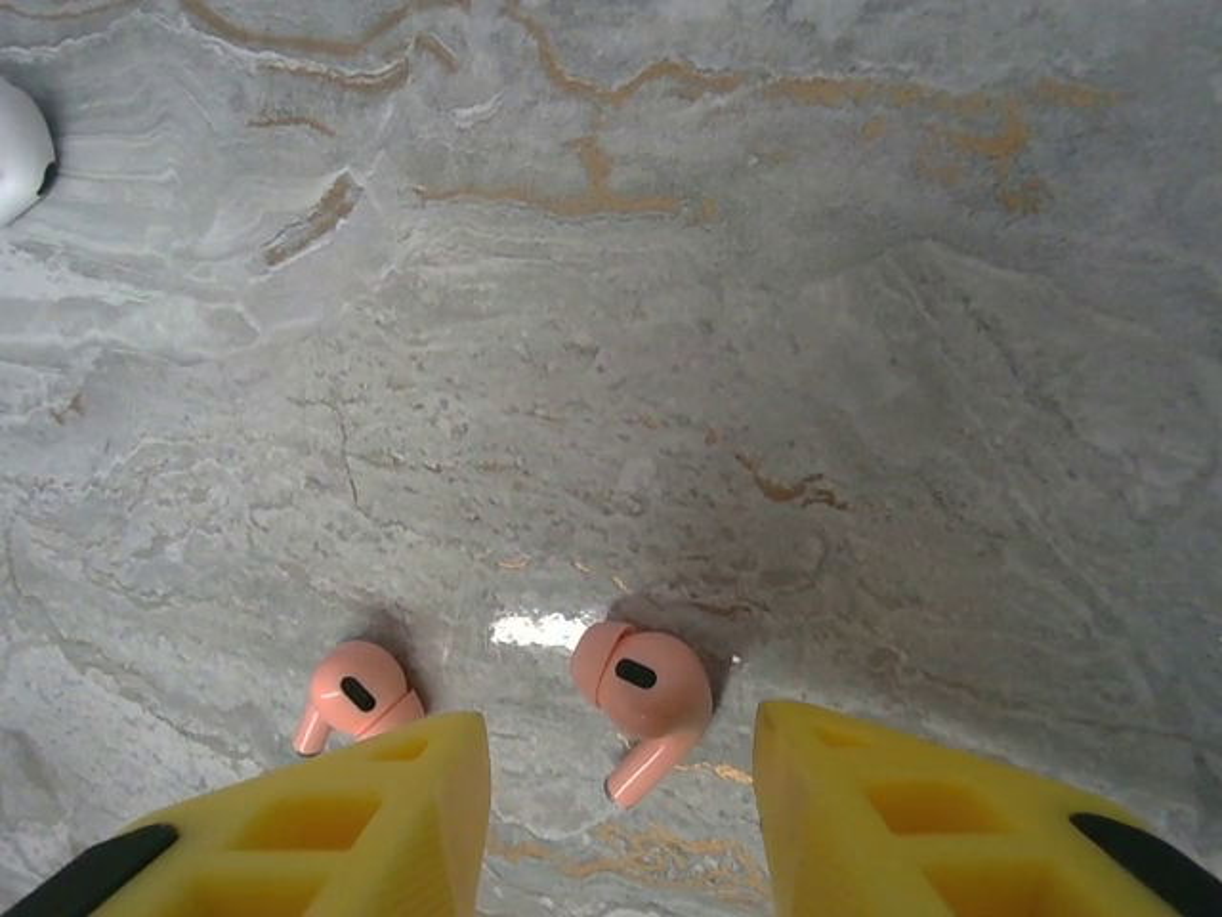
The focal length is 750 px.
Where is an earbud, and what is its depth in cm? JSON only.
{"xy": [646, 679], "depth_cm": 10.8}
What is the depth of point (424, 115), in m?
0.11
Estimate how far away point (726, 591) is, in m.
0.11
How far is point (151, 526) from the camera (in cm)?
15.7
